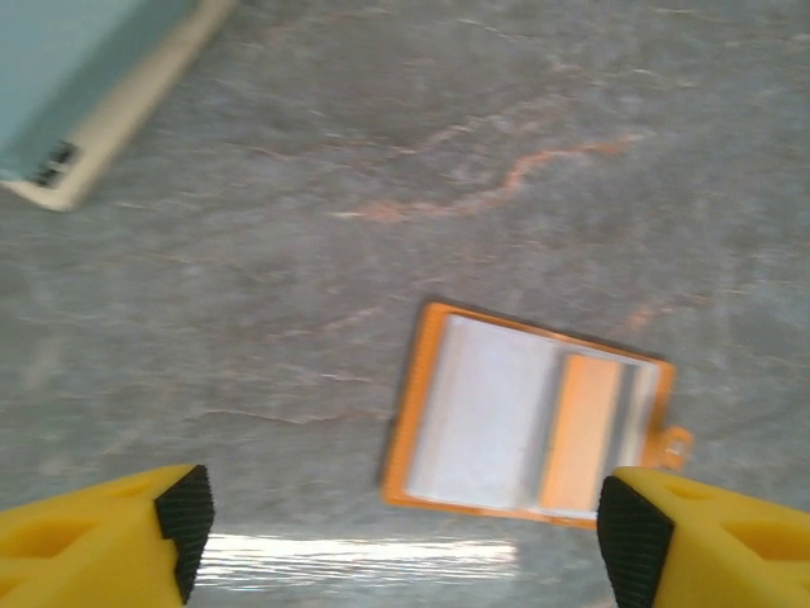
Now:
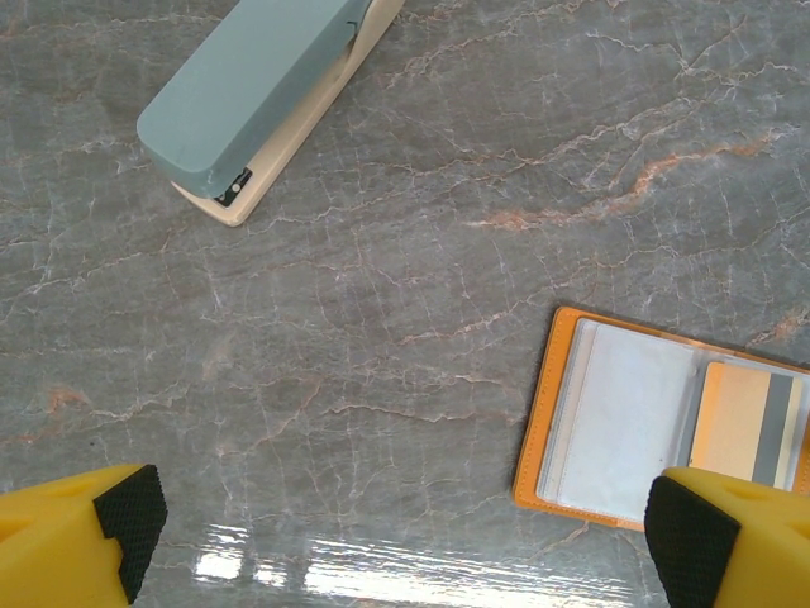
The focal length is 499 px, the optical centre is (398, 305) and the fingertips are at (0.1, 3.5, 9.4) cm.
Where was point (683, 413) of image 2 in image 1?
[542, 404]
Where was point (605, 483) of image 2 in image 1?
[471, 475]
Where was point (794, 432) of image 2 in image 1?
[640, 417]
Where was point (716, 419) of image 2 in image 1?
[572, 409]
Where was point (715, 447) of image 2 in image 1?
[570, 435]
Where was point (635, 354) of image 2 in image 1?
[501, 348]
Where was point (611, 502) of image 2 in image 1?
[477, 492]
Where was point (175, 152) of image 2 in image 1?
out of view
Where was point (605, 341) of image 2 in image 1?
[473, 336]
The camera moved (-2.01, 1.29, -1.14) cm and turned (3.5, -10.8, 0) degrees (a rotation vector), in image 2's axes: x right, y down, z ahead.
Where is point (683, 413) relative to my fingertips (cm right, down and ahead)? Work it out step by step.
Same point in image 1: (542, 404)
Lens distortion: small
Corrected for the turn = (542, 404) rotated by (-3.5, 10.8, 0) degrees = (654, 445)
Disparity in y = 445 - 413 = 32 px
Pixels from centre = 445 - 305 = 140 px
Depth = (focal length * move down - pixels from centre * move ahead) / disparity = (499 * 1.29 - 140 * (-1.14)) / 32 = (643.71 - (-159.6)) / 32 = 803.31 / 32 = 25.1 cm
Right of the camera ≈ 14.5 cm
Down from the camera ≈ 5.5 cm
From the fingertips = (right, down, depth) - fingertips = (14.5, 5.5, 25.1) - (0.1, 3.5, 9.4) = (14.4, 2.0, 15.7) cm
Is that point where the fingertips would close? no
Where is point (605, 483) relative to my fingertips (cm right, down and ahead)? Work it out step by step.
Same point in image 1: (471, 475)
Lens distortion: small
Corrected for the turn = (471, 475) rotated by (-3.5, 10.8, 0) degrees = (574, 519)
Disparity in y = 519 - 483 = 36 px
Pixels from centre = 519 - 305 = 214 px
Depth = (focal length * move down - pixels from centre * move ahead) / disparity = (499 * 1.29 - 214 * (-1.14)) / 36 = (643.71 - (-243.96)) / 36 = 887.67 / 36 = 24.7 cm
Right of the camera = (x - centre x) * depth / focal length = (605 - 398) * 24.7 / 499 = 10.2 cm
Down from the camera = (y - centre y) * depth / focal length = (483 - 305) * 24.7 / 499 = 8.8 cm
From the fingertips = (right, down, depth) - fingertips = (10.2, 8.8, 24.7) - (0.1, 3.5, 9.4) = (10.1, 5.3, 15.3) cm
Is that point where the fingertips would close? no
